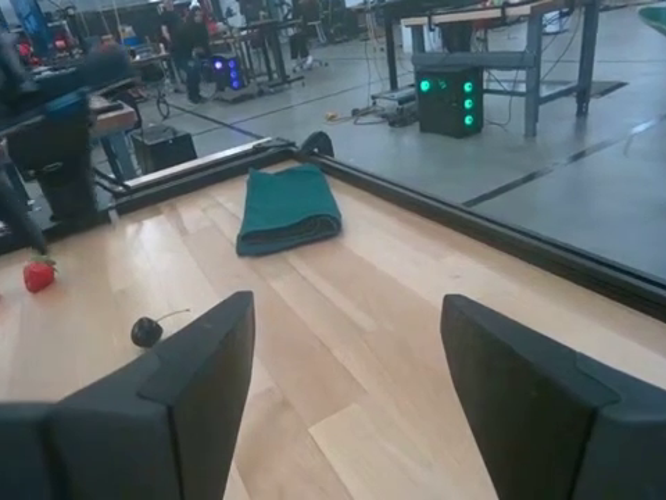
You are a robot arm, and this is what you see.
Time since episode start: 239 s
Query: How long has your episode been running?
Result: 239 seconds
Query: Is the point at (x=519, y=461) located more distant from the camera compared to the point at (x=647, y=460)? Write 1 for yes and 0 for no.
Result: 1
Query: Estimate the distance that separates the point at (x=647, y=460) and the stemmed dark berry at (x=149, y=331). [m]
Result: 0.38m
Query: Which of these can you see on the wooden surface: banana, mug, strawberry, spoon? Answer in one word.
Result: Strawberry
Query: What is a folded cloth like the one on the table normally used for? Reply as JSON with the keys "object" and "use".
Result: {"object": "cloth", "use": "wiping or drying things"}
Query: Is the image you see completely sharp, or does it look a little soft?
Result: It looks a little soft and hazy, especially in the background.
